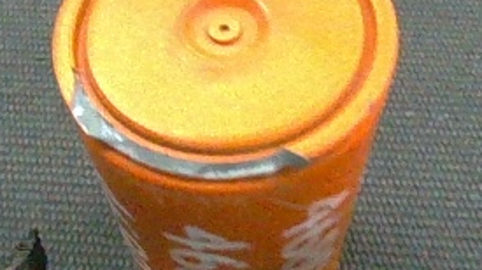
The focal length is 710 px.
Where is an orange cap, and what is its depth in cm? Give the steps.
Location: (226, 34)
Edge pixels: (55, 33), (396, 33)
Span in pixels = 396 - 55 = 341 px
Actual span ≈ 4.5 cm
Depth = focal length * actual span / span in pixels = 710 * 4.5 / 341 = 9.4 cm
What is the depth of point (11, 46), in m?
0.198
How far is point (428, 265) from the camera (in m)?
0.161
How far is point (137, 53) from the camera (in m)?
0.091
